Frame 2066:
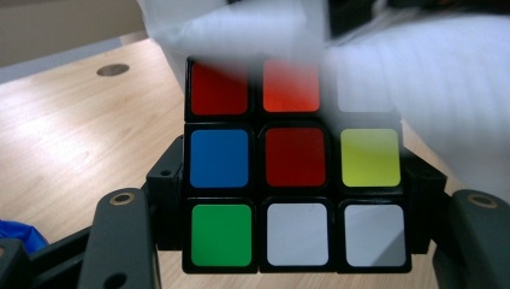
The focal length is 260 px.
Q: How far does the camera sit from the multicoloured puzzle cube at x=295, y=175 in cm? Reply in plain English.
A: Approximately 7.1 cm.
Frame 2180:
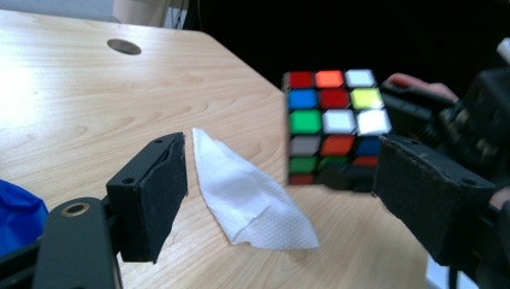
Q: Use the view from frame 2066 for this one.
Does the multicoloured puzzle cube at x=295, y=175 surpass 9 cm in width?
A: No.
